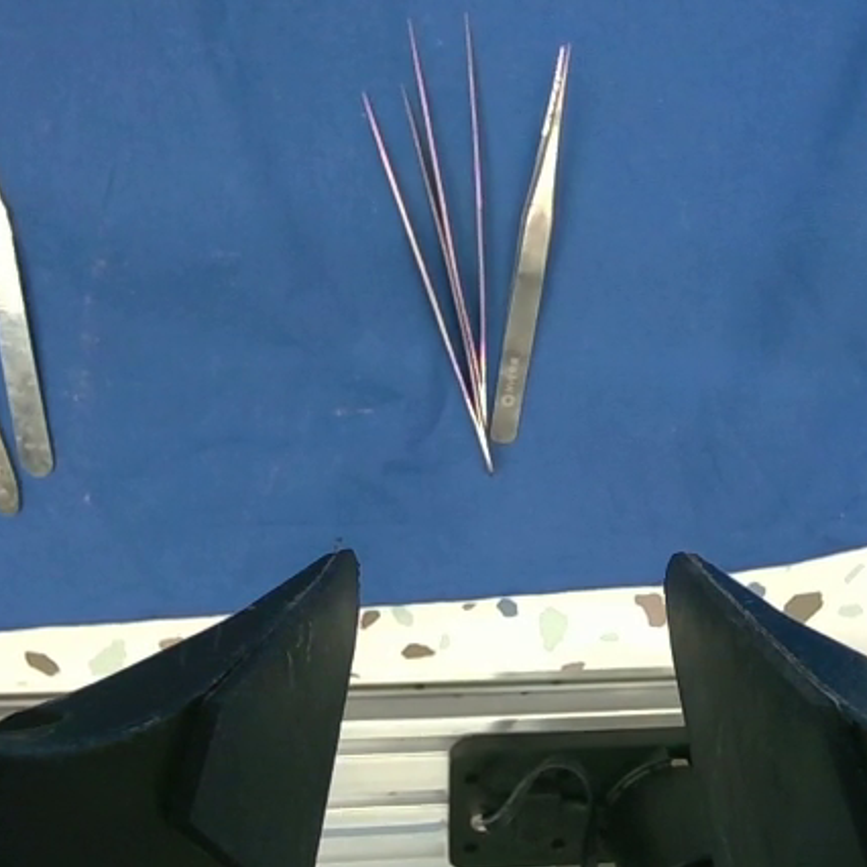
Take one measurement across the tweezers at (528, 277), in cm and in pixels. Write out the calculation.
Real size ≈ 13.3 cm
Edges: (503, 443), (565, 45)
Size in the image = √((565 − 503)² + (443 − 45)²) = 403 px
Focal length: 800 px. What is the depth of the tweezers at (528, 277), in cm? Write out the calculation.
Distance = focal length × real size ÷ size in the image = 800 × 13.3 ÷ 403 = 26.4 cm
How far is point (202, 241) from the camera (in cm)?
25.8
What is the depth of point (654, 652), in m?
0.343
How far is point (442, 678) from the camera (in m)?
0.337
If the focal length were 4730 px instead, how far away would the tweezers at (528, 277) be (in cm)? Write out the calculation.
Distance = focal length × real size ÷ size in the image = 4730 × 13.3 ÷ 403 = 156.1 cm
